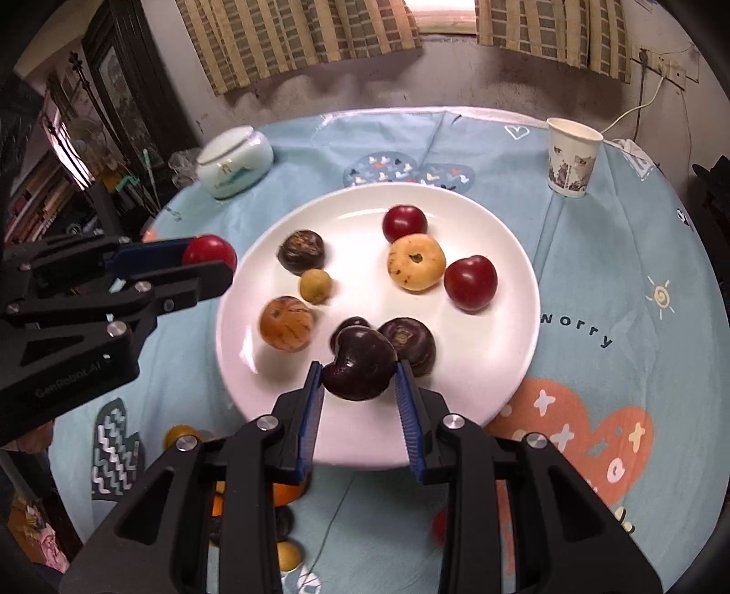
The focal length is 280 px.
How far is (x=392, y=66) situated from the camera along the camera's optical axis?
2.293 ft

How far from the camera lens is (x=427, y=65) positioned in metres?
0.654

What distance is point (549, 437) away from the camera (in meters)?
0.139

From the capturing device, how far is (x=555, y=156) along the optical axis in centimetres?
22.9

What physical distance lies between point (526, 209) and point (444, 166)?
12.1 cm

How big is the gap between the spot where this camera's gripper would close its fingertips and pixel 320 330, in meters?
0.099

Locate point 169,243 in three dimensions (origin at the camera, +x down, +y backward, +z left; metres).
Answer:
(-0.029, -0.120, 0.101)

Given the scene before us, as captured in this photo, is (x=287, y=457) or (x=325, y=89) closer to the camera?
(x=287, y=457)

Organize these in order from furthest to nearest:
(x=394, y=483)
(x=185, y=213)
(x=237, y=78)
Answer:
(x=237, y=78) > (x=185, y=213) > (x=394, y=483)

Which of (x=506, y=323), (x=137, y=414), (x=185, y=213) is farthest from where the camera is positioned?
(x=185, y=213)

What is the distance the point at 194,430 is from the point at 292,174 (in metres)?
0.361

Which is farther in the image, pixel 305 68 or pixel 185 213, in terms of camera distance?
pixel 305 68

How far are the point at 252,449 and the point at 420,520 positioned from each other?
13.8 centimetres

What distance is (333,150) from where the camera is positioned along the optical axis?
15.23 inches

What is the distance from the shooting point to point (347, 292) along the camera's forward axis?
9.38 inches

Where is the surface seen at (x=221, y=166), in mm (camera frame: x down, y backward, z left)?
(-200, -353, 212)

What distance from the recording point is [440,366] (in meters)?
0.184

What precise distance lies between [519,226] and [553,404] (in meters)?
0.171

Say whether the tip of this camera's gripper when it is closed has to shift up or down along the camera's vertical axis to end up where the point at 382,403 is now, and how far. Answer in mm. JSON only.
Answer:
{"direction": "down", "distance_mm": 33}

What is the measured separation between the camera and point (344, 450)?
0.493 ft

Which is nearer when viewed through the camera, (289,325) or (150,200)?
(289,325)

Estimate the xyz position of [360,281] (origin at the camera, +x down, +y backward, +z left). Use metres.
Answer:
(-0.015, -0.242, 0.001)

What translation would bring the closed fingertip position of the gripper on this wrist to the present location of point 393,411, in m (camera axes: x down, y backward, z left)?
(0.037, -0.044, -0.019)

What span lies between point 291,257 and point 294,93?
1032 mm

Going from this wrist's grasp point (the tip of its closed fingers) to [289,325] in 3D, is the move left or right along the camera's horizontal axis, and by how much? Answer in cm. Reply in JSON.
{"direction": "left", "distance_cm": 5.2}

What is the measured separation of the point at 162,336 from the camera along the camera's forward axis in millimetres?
267

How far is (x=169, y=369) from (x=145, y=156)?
5.223ft
